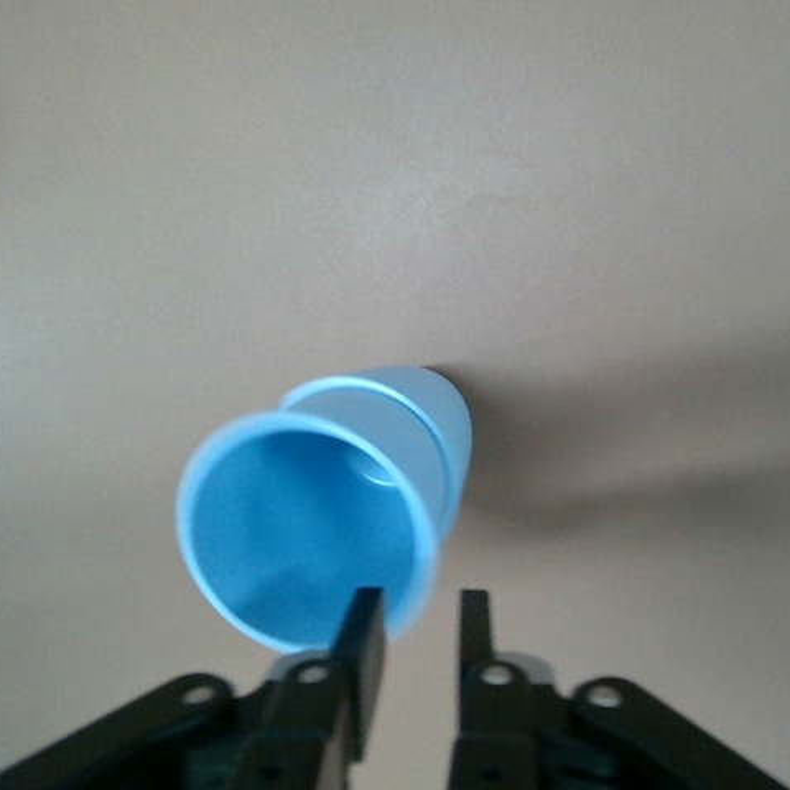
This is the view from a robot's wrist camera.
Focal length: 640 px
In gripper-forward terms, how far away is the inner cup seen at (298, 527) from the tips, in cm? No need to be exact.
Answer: 8 cm
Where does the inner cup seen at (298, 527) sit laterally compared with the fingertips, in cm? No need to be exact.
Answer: Left 5 cm
